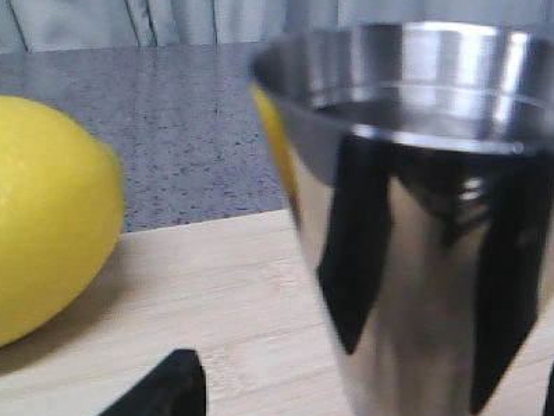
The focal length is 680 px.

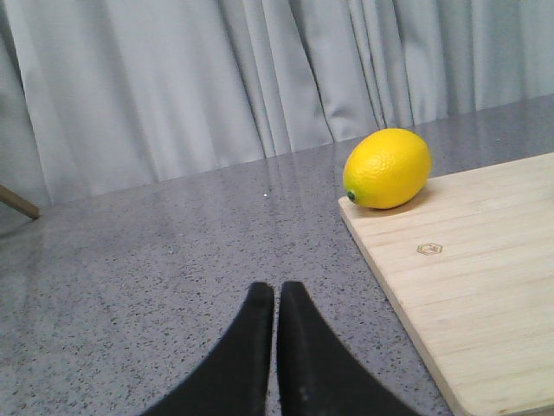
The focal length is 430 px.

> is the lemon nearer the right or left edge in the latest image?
right
